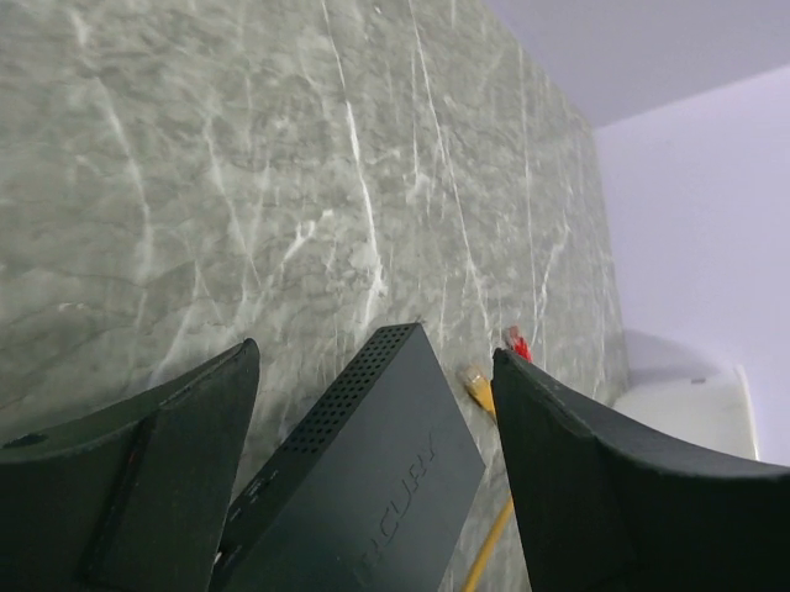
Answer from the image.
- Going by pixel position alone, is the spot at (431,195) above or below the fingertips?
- above
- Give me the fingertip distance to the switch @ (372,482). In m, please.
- 0.070 m
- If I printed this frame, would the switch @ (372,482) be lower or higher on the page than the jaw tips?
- lower
